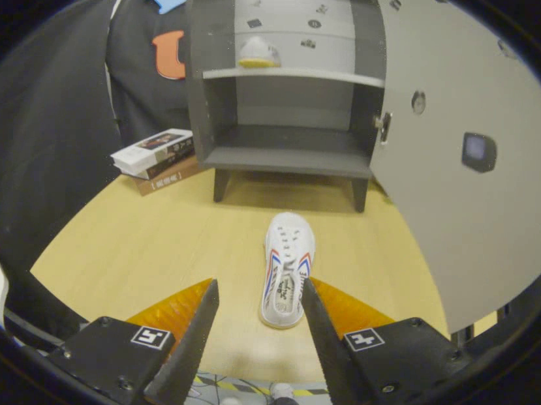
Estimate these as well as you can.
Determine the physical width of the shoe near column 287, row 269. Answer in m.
0.066 metres

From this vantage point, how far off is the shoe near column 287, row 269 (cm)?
29.6 centimetres

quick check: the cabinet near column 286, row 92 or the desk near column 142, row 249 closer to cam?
the desk

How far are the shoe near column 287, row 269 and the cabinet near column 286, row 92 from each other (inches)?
21.6 inches

